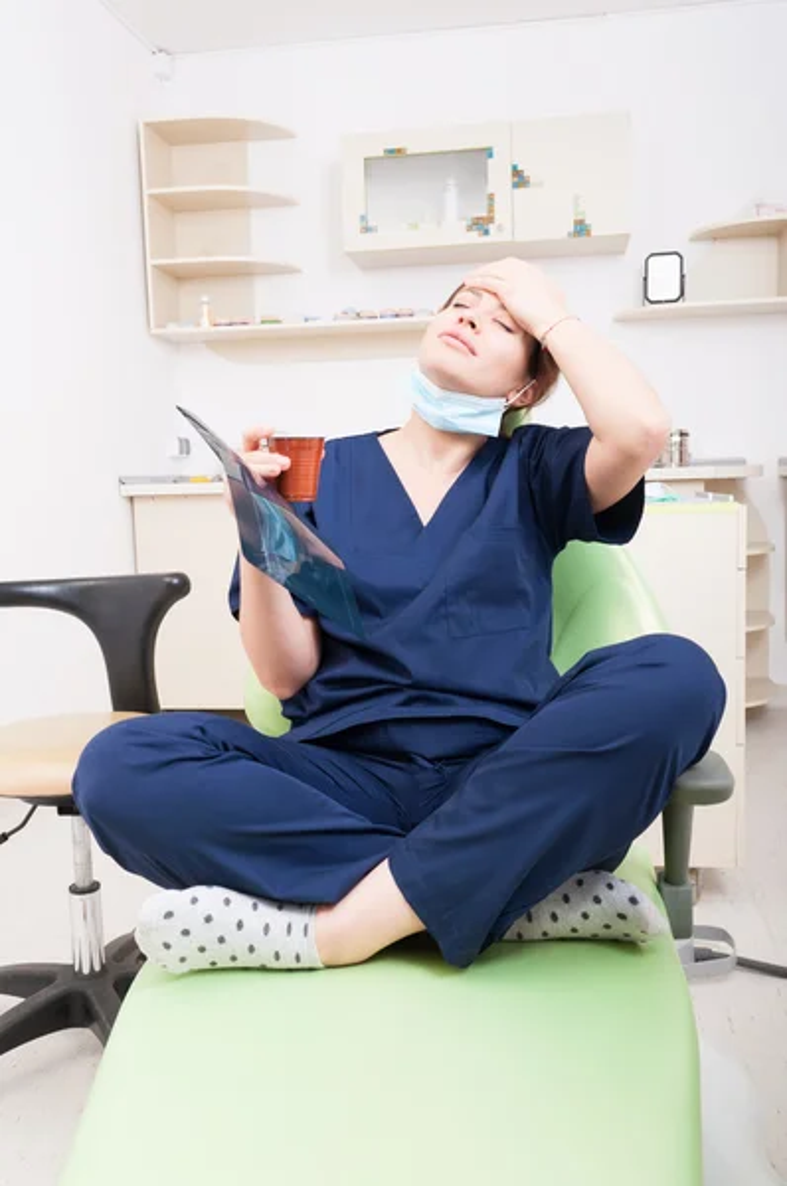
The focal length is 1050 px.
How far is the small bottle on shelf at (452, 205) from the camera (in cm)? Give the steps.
Edges: (451, 177), (451, 233)
True span ≈ 18.6 cm
Apparent span = 233 - 177 = 56 px
Distance from the camera = focal length × true span / apparent span = 1050 × 18.6 / 56 = 348.8 cm
